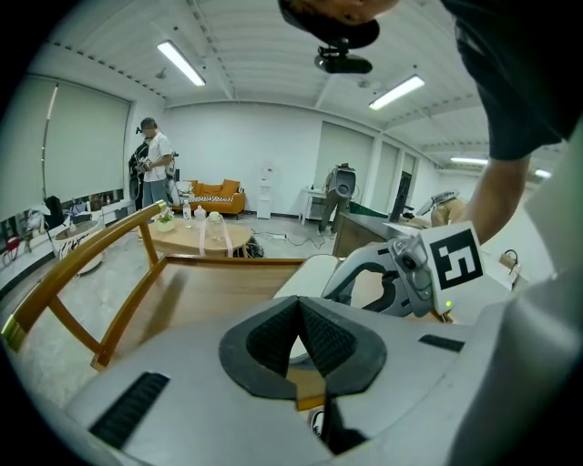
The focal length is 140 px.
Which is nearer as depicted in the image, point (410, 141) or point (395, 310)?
point (395, 310)

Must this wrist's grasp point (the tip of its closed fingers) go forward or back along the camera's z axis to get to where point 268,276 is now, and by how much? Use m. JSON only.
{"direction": "forward", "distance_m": 0.197}

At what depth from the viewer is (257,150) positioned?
2.83 metres

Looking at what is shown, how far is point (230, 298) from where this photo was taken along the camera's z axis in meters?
0.24

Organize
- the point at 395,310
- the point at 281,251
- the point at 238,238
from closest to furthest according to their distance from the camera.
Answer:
the point at 395,310, the point at 238,238, the point at 281,251

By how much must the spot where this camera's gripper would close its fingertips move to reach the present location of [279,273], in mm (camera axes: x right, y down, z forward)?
(-47, 50, 211)

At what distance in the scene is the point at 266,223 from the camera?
2.78m

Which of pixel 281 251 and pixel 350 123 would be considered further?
pixel 350 123

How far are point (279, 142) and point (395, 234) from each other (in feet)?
10.47

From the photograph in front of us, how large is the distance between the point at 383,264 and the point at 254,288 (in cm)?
24.2

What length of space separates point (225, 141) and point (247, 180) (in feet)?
3.53

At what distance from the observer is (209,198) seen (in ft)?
8.62

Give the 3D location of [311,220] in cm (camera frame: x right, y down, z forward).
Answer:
(41.7, -25.3, 343.2)

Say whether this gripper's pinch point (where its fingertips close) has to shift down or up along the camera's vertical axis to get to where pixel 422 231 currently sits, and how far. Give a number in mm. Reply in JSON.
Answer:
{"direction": "up", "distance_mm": 52}

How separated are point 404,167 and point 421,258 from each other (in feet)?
16.70

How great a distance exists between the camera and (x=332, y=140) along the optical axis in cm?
299.2

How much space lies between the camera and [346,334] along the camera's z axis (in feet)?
0.21

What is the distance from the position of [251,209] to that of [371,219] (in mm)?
3004

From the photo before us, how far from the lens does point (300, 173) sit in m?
3.11

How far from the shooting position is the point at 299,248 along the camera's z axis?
197.4 cm

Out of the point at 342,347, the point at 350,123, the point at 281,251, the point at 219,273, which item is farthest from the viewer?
the point at 350,123

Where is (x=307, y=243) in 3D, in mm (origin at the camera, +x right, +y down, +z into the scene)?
(188, 201, 2139)

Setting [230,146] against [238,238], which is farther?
[230,146]

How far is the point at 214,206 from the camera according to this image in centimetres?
253.8

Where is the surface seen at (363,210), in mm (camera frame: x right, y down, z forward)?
(1526, -454, 2913)

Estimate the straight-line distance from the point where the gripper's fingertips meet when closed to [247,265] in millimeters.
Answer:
250

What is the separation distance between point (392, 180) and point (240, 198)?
4282 millimetres
